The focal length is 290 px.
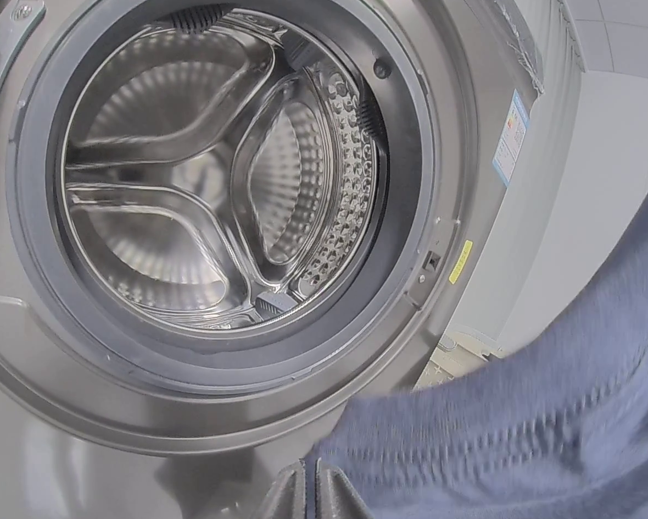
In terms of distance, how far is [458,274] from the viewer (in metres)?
0.347

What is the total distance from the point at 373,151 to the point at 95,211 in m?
0.398

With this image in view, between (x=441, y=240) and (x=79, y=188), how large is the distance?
0.496m

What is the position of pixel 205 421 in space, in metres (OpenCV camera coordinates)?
(-0.106, 0.143, 0.215)

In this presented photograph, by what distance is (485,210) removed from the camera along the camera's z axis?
343mm

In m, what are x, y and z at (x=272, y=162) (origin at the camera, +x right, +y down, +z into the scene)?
(-0.088, -0.172, 0.494)

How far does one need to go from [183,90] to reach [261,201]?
0.222 meters

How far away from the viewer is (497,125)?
30.6cm

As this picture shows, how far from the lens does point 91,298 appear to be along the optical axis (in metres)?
0.150

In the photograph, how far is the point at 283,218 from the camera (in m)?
0.547

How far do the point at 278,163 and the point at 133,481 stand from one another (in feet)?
1.652

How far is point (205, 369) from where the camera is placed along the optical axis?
0.664 ft

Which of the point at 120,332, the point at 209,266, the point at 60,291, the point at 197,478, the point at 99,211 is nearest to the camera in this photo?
the point at 60,291

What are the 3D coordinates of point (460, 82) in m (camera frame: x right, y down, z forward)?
(0.138, -0.183, 0.259)

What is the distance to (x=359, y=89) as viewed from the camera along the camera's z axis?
0.897 ft

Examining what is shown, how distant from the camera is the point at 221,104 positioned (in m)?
0.408

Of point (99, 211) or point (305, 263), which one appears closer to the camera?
point (99, 211)

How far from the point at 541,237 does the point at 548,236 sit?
8.0 cm

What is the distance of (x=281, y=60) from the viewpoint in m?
0.438

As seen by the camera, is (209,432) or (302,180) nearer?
(209,432)

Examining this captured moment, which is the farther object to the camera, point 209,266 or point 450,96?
point 209,266

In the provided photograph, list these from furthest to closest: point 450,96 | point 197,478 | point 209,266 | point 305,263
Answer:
1. point 305,263
2. point 209,266
3. point 450,96
4. point 197,478
